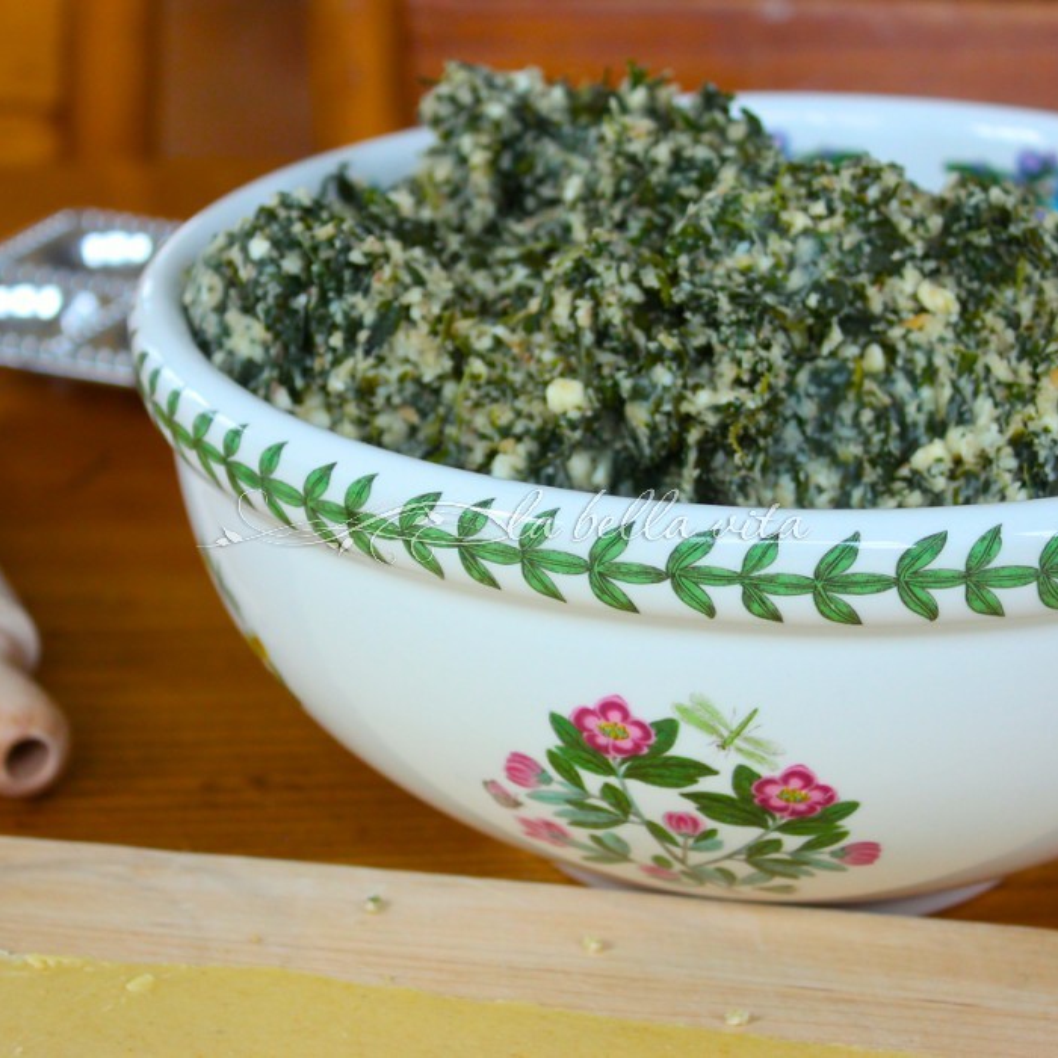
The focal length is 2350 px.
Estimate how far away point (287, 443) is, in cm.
46.0
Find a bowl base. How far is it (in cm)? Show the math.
Location: (871, 907)
Endpoints: (558, 866), (987, 890)
Span in the image = √((987 − 558)² + (890 − 866)²) = 430 px
True span ≈ 9.7 cm
Distance from the camera = focal length × true span / span in the image = 2350 × 9.7 / 430 = 53.0 cm
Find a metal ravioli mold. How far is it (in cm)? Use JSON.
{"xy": [24, 306], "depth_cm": 76.8}
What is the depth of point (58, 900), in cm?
51.7
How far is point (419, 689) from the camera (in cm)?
47.7
